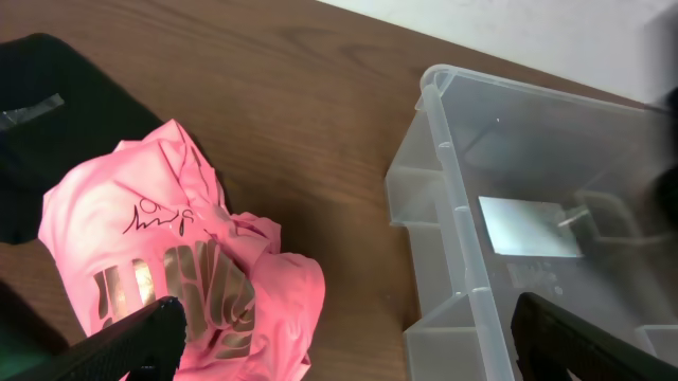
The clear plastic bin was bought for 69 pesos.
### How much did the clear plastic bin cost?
The clear plastic bin cost 69 pesos.

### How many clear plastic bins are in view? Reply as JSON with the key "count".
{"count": 1}

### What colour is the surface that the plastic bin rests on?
Brown, like wood

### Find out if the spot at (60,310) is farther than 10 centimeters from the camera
yes

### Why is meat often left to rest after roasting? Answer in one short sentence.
Resting helps the meat keep more of its juices when it is cut.

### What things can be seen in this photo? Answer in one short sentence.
A crumpled pink cloth with dark and metallic markings, a clear plastic bin, and some dark items at the left lie on a brown wooden surface.

